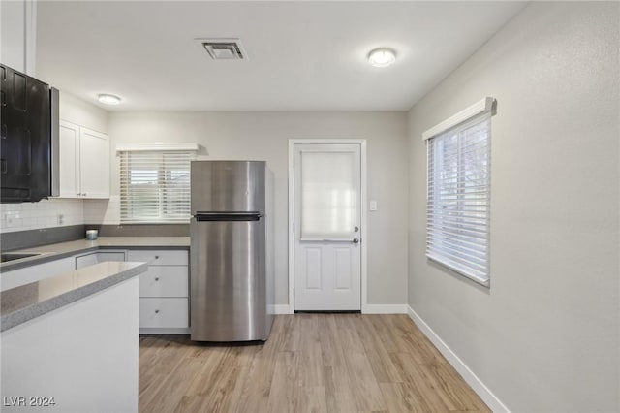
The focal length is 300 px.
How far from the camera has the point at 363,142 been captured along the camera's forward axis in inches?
139

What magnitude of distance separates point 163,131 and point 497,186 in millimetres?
3464

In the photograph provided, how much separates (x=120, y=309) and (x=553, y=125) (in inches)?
84.2

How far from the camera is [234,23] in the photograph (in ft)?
5.91

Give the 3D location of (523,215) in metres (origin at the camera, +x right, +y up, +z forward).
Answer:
(1.19, -0.05, 1.65)

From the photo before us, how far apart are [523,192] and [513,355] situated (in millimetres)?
949

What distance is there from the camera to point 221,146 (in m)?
3.54

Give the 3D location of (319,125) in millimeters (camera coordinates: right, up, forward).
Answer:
(110, 966, 3537)

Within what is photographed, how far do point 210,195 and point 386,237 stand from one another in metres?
2.06

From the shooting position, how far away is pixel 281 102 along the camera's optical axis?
320cm

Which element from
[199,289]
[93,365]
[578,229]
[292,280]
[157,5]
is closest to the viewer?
[93,365]

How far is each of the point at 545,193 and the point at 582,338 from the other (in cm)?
67

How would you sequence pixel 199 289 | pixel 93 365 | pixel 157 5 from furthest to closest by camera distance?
pixel 199 289, pixel 157 5, pixel 93 365

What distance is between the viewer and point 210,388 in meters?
2.15

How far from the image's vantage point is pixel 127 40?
198 centimetres

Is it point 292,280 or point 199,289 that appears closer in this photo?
point 199,289

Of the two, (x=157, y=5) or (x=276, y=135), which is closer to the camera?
(x=157, y=5)

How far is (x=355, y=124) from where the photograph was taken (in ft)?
11.6

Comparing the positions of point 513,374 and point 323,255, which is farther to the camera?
point 323,255

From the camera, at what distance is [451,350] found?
8.01 ft

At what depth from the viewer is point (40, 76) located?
8.24ft

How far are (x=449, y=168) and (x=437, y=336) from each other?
60.4 inches

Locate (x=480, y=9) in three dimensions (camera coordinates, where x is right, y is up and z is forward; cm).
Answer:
(96, 110, 166)
